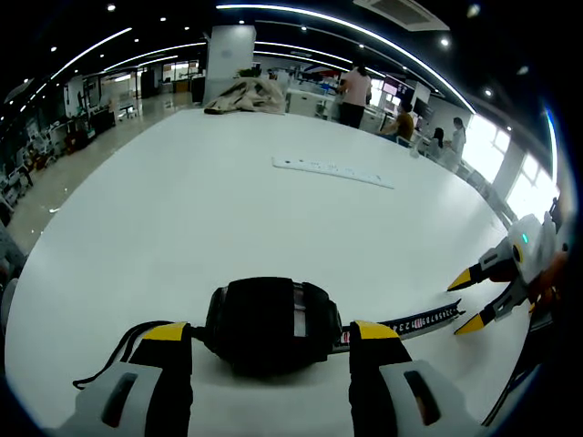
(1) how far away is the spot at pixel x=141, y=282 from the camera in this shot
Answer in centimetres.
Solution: 16 cm
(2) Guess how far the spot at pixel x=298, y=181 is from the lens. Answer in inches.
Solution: 13 in
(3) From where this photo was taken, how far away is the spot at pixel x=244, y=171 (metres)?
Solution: 0.34 m
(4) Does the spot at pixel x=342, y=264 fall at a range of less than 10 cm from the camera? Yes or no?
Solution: No
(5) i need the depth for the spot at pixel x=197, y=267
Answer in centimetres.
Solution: 19 cm
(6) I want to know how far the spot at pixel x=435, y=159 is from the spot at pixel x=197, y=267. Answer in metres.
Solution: 3.69 m
